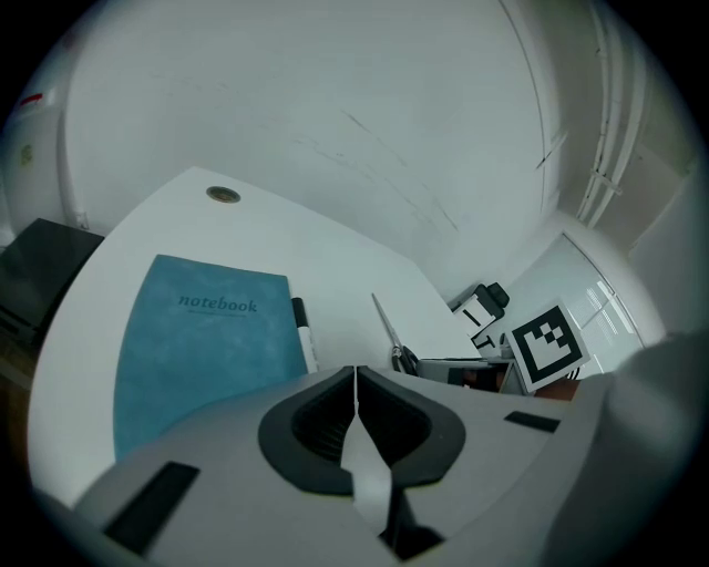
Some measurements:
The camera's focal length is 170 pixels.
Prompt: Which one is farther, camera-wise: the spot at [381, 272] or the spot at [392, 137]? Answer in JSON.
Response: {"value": "spot at [392, 137]"}

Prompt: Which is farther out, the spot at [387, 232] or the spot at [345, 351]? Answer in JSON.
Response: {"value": "spot at [387, 232]"}

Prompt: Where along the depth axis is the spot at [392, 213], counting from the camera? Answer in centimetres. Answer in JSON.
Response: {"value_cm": 78.1}

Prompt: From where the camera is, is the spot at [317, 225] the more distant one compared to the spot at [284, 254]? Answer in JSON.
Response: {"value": true}

